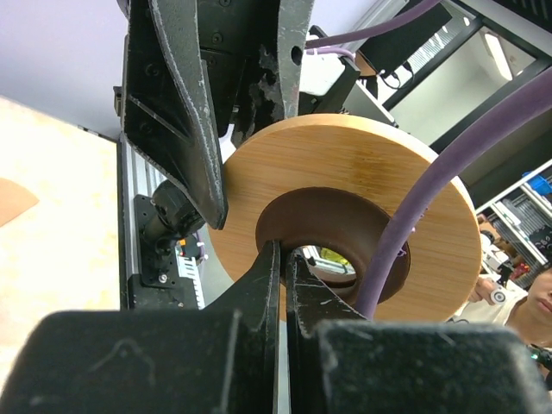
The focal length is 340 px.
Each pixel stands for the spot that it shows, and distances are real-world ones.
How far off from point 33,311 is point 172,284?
0.203 metres

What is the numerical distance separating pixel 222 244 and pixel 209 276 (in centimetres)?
52.3

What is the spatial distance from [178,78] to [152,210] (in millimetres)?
558

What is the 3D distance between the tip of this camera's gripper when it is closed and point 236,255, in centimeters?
2.3

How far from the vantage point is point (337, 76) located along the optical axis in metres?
0.443

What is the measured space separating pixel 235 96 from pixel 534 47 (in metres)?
4.456

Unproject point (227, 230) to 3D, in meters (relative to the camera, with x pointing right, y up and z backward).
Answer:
(-0.024, -0.010, -0.152)

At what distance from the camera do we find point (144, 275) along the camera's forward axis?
21.31 inches

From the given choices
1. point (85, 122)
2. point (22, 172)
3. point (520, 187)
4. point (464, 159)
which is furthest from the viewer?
point (520, 187)

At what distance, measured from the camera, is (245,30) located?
0.170m

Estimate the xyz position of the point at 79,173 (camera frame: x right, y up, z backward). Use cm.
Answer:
(-35.6, 6.0, -59.3)

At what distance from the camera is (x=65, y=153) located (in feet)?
1.972

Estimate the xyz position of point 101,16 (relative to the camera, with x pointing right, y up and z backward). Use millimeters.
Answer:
(-314, 335, -585)

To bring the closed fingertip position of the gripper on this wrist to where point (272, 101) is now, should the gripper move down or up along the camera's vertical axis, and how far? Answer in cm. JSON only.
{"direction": "up", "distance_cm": 7.1}

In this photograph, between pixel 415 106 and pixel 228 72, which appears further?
pixel 415 106

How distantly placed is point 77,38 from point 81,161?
0.720 ft

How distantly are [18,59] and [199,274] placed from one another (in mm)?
501

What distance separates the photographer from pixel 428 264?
0.450 ft

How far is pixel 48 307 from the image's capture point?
0.422 metres

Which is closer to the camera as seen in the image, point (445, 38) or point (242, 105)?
point (242, 105)

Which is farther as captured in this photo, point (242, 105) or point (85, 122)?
point (85, 122)

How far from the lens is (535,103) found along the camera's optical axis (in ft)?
0.234

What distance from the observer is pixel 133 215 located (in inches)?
23.88

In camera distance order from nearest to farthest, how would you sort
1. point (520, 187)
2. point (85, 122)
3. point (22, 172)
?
point (22, 172), point (85, 122), point (520, 187)

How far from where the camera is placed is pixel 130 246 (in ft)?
1.842

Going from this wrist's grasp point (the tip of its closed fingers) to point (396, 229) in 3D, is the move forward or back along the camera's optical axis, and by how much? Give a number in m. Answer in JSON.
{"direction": "back", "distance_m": 0.048}

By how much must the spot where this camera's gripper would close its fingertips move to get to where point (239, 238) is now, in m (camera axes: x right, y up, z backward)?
(-0.019, 0.005, -0.003)
